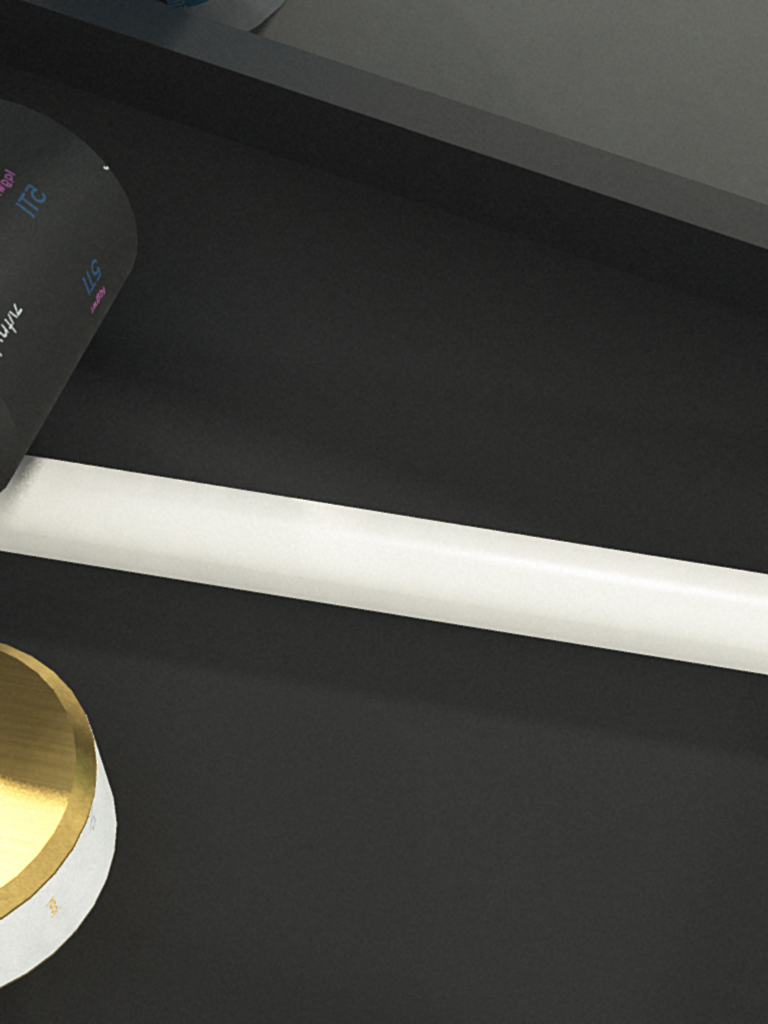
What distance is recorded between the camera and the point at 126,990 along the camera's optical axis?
651 mm

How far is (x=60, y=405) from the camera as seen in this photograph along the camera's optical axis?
0.667m

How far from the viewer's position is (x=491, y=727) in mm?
658

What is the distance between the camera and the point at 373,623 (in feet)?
2.169

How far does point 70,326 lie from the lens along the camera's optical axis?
584 millimetres

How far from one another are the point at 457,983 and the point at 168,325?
0.185 m

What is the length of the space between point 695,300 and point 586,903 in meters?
0.158

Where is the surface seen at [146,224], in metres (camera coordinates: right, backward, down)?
(-0.062, -0.672, -0.075)

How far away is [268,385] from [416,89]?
100mm

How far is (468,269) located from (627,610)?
0.334 ft

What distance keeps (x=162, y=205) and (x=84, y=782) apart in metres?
0.168

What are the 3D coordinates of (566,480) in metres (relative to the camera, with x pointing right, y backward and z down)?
(0.047, -0.665, -0.008)

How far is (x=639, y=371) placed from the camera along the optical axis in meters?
0.668

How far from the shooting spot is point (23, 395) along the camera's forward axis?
0.566 m

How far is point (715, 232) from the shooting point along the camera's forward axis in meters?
0.599

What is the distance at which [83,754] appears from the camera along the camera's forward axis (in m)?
0.586

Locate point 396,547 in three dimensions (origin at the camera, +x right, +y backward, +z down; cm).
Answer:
(0.3, -63.8, 0.9)

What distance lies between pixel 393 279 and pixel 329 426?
1.66 inches
